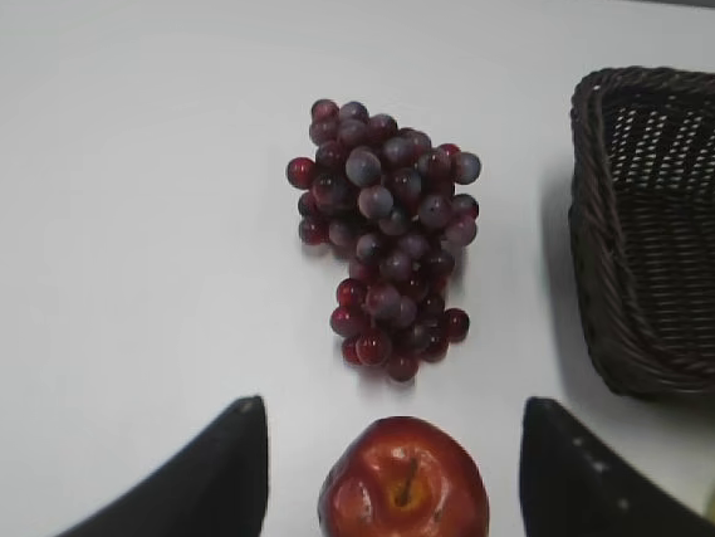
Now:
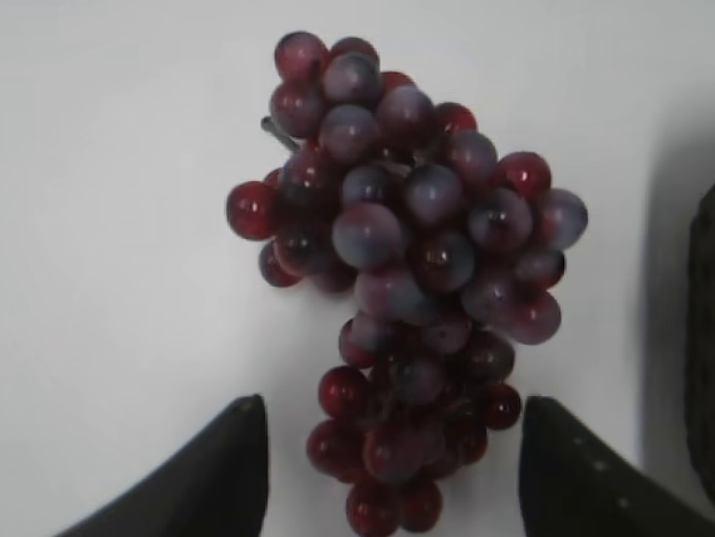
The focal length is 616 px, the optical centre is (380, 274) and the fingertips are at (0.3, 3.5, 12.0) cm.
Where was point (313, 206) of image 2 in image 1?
[334, 166]
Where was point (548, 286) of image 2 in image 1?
[468, 215]
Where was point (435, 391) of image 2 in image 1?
[406, 275]
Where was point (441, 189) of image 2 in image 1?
[401, 148]
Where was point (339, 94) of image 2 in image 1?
[346, 117]
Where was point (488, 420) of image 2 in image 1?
[448, 333]
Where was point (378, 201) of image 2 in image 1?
[369, 151]
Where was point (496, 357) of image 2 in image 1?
[443, 259]
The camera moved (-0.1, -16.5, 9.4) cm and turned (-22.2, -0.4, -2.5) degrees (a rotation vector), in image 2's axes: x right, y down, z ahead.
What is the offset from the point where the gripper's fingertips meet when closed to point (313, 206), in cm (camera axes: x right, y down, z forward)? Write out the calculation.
Match in image 1: (334, 166)
Lens distortion: small
Corrected for the turn = (334, 166) rotated by (22.2, 0.4, 2.5) degrees = (343, -115)
Shift in y = -115 - 206 = -321 px
Pixels from centre = -115 - 274 = -389 px
Depth = (focal length × move down - pixels from centre × move ahead) / shift = (616 × (-16.5) - (-389) × 9.4) / (-321) = (-10164 - (-3656.6)) / (-321) = -6507.4 / (-321) = 20.3 cm
Right of the camera = (x - centre x) × depth / focal length = (313 - 380) × 20.3 / 616 = -2.2 cm
Down from the camera = (y - centre y) × depth / focal length = (206 - 274) × 20.3 / 616 = -2.2 cm
From the fingertips = (right, down, depth) - fingertips = (-2.2, -2.2, 20.3) - (0.3, 3.5, 12.0) = (-2.5, -5.7, 8.3) cm
Between the fingers? no
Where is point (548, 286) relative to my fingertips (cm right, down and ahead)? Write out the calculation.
Match in image 1: (468, 215)
Lens distortion: small
Corrected for the turn = (468, 215) rotated by (22.2, 0.4, 2.5) degrees = (492, -44)
Shift in y = -44 - 286 = -330 px
Pixels from centre = -44 - 274 = -318 px
Depth = (focal length × move down - pixels from centre × move ahead) / shift = (616 × (-16.5) - (-318) × 9.4) / (-330) = (-10164 - (-2989.2)) / (-330) = -7174.8 / (-330) = 21.7 cm
Right of the camera = (x - centre x) × depth / focal length = (548 - 380) × 21.7 / 616 = 5.9 cm
Down from the camera = (y - centre y) × depth / focal length = (286 - 274) × 21.7 / 616 = 0.4 cm
From the fingertips = (right, down, depth) - fingertips = (5.9, 0.4, 21.7) - (0.3, 3.5, 12.0) = (5.6, -3.1, 9.7) cm
Between the fingers? no
